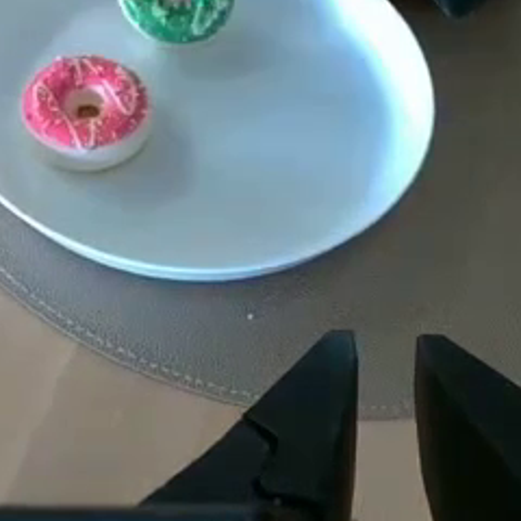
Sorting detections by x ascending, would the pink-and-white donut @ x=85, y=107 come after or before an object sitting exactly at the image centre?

before

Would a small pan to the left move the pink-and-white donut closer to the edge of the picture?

no

